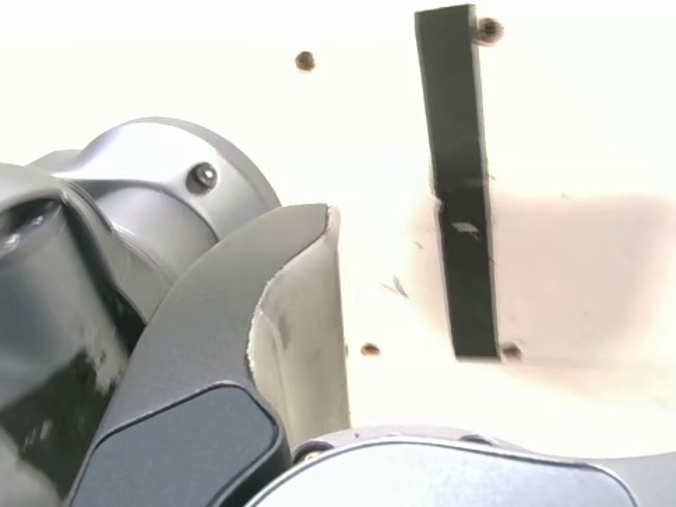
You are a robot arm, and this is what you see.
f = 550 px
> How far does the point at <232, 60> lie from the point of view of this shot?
207 mm
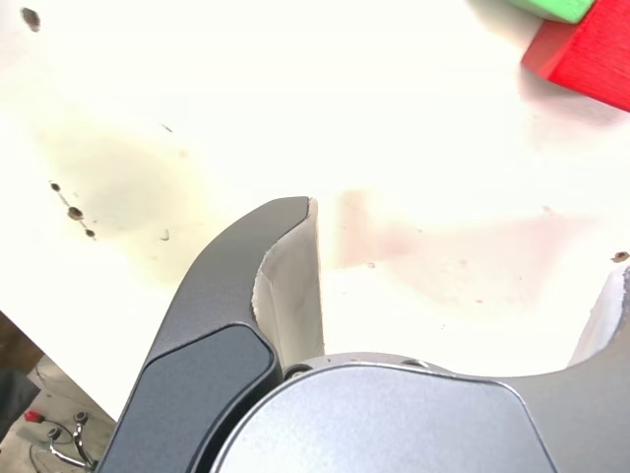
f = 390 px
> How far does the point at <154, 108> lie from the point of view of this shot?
211 mm
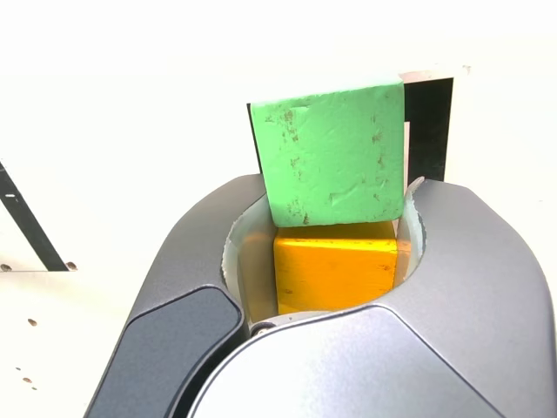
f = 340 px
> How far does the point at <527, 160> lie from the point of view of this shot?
166 mm
